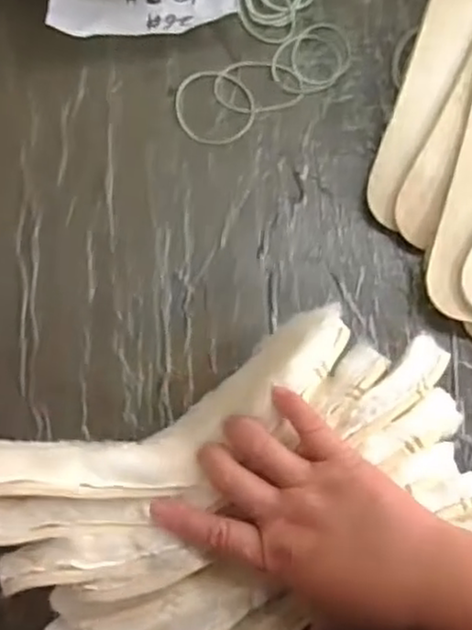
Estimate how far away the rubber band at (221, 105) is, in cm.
54.4
